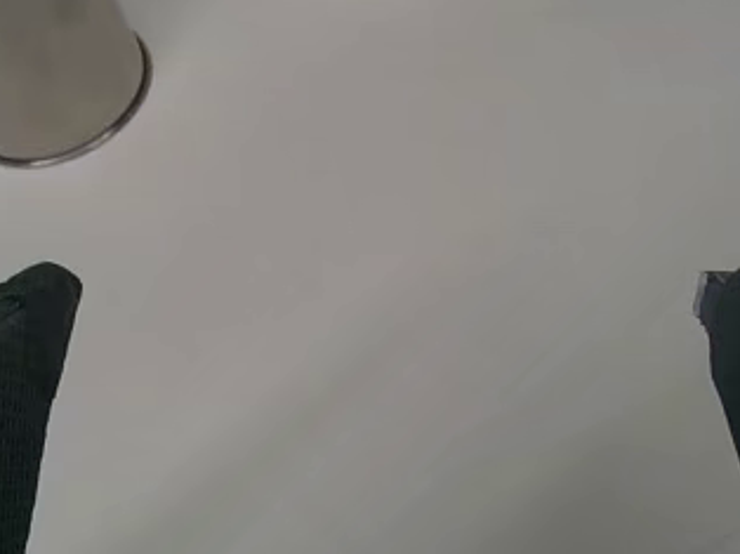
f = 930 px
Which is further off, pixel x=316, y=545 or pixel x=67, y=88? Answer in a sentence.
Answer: That's pixel x=67, y=88.
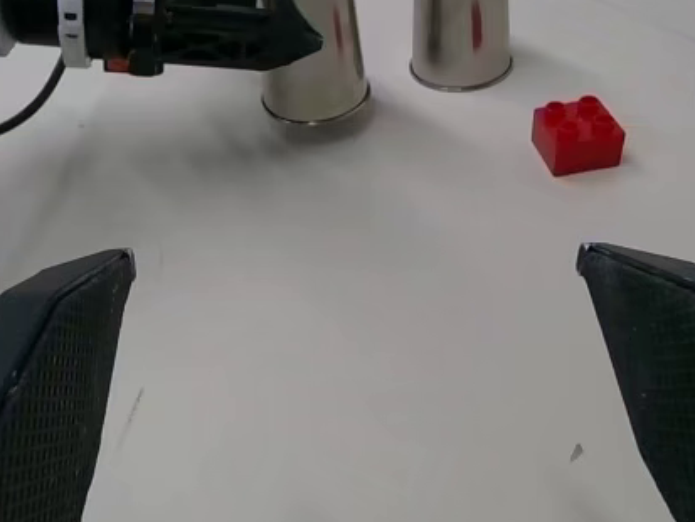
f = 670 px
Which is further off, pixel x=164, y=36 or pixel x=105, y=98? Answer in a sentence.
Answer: That's pixel x=105, y=98.
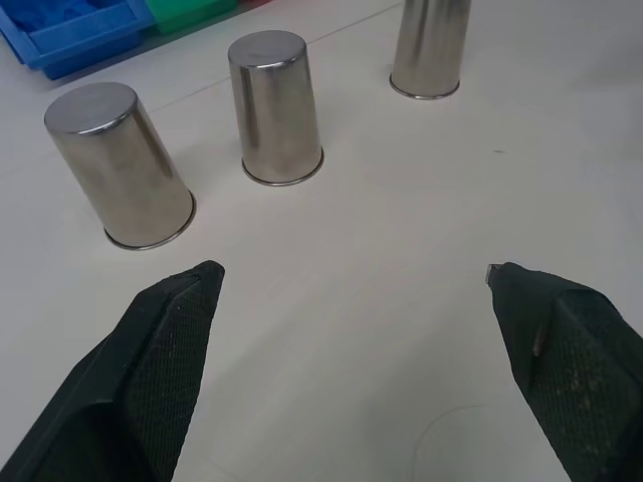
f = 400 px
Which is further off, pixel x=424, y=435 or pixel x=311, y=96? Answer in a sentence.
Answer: That's pixel x=311, y=96.
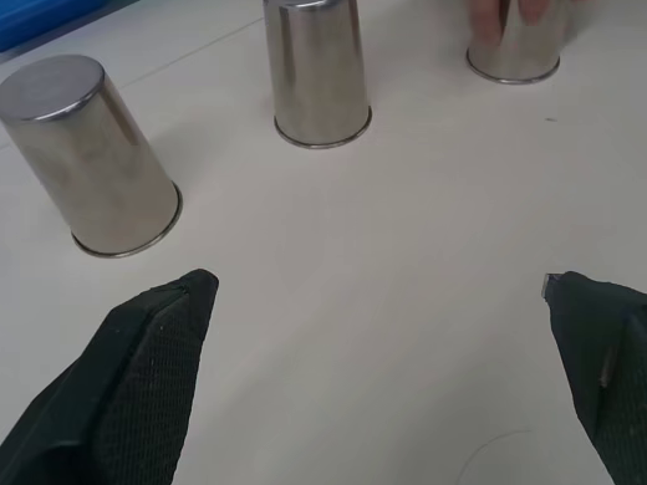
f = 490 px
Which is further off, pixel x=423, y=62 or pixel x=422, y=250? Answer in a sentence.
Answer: That's pixel x=423, y=62.
